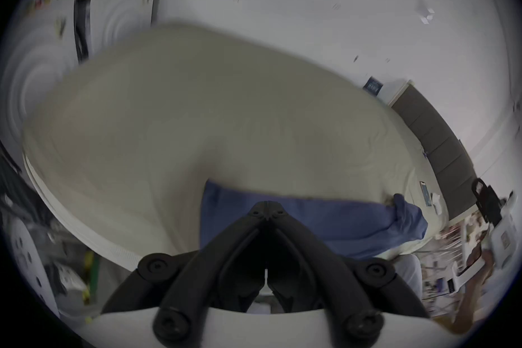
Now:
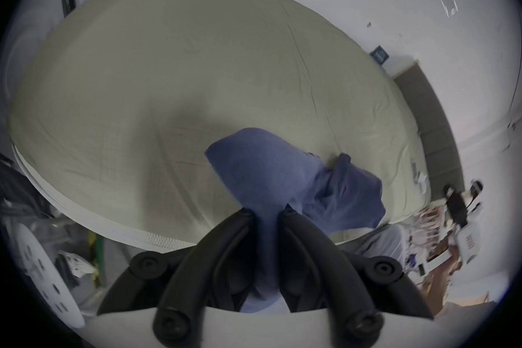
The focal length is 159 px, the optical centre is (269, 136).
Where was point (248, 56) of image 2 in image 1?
[239, 103]
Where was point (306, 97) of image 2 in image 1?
[297, 137]
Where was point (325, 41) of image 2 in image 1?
[315, 81]
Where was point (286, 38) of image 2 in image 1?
[276, 83]
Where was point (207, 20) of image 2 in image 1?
[201, 71]
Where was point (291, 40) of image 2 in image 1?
[281, 85]
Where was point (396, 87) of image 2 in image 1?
[395, 113]
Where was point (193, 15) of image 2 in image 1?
[189, 66]
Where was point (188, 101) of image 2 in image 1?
[182, 145]
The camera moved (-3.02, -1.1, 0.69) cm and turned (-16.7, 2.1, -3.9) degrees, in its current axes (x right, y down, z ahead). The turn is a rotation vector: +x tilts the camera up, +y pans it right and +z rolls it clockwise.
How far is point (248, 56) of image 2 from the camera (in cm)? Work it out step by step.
Match in image 1: (239, 103)
Lens distortion: too large to triangulate
Depth ≈ 33.2 cm
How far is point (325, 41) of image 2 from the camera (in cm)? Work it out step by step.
Match in image 1: (315, 81)
Lens distortion: too large to triangulate
Depth ≈ 59.7 cm
